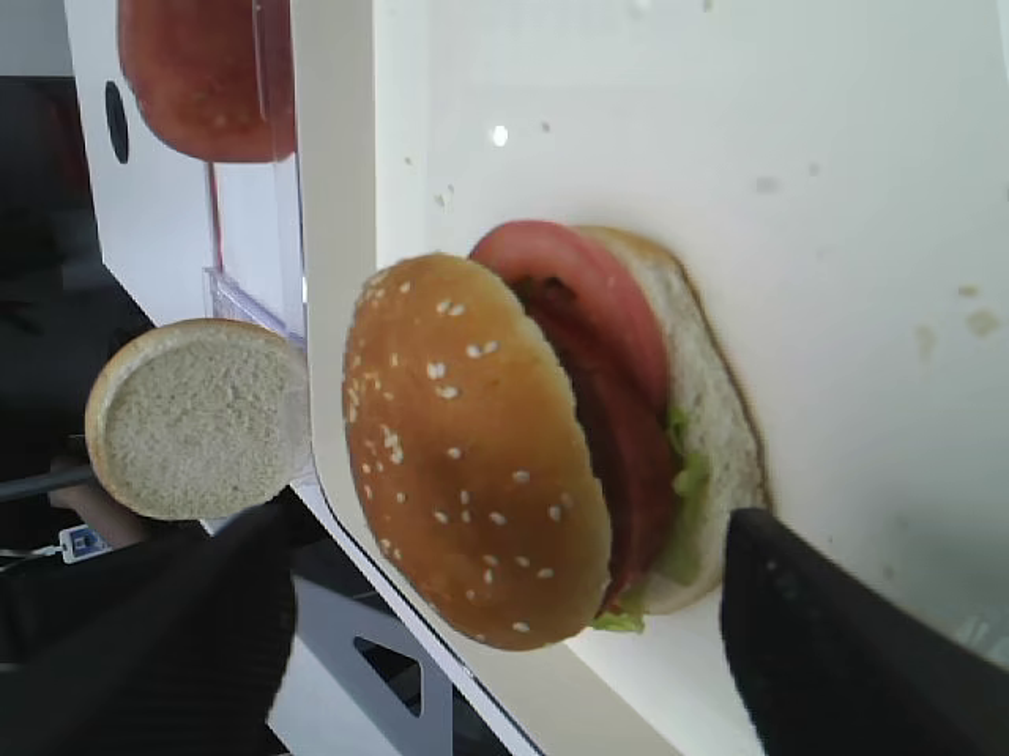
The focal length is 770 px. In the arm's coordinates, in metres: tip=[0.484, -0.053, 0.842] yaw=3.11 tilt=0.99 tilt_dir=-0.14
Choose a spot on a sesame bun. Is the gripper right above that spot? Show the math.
Sesame bun: at (481, 495)
Where the gripper would land: (739, 483)
Error right in the picture ≈ -0.017 m
Error up in the picture ≈ 0.002 m
Picture right, in the arm's axes = (cos(yaw), sin(yaw)) = (cos(3.11), sin(3.11)) = (-1.000, 0.032)
Picture up, in the arm's axes = (-sin(yaw), cos(yaw)) = (-0.032, -1.000)
Move = error right × picture right + error up × picture up = -0.017 × (-1.000, 0.032) + 0.002 × (-0.032, -1.000) = (0.017, -0.003) m
Goal = tip + move = (0.484, -0.053) + (0.017, -0.003) = (0.501, -0.056) m
Distance to move = √(0.017² + (-0.003)²) = 0.017 m
Lined up (within 0.02 m)? 0.017 < 0.02, so yes
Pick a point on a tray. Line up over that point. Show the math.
Tray: at (814, 148)
Where the gripper would land: (739, 483)
Error right in the picture ≈ 0.002 m
Error up in the picture ≈ 0.062 m
Picture right, in the arm's axes = (cos(yaw), sin(yaw)) = (cos(3.11), sin(3.11)) = (-1.000, 0.032)
Picture up, in the arm's axes = (-sin(yaw), cos(yaw)) = (-0.032, -1.000)
Move = error right × picture right + error up × picture up = 0.002 × (-1.000, 0.032) + 0.062 × (-0.032, -1.000) = (-0.004, -0.062) m
Goal = tip + move = (0.484, -0.053) + (-0.004, -0.062) = (0.480, -0.115) m
Distance to move = √((-0.004)² + (-0.062)²) = 0.062 m
Lined up to begin with (within 0.02 m)? 0.062 ≥ 0.02, so no
